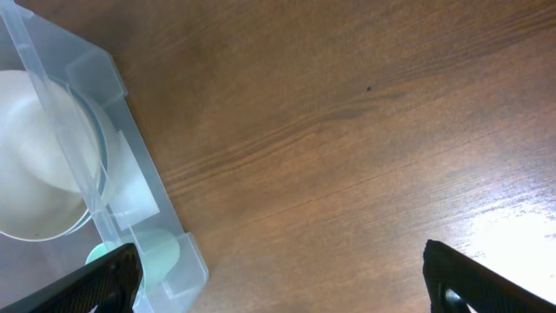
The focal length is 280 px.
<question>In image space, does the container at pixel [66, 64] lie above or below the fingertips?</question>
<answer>Above</answer>
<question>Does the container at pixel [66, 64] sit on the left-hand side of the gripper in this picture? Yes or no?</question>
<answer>Yes</answer>
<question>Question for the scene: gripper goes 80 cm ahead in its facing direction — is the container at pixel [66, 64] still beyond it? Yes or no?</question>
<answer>No</answer>
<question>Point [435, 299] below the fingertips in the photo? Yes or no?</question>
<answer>Yes</answer>
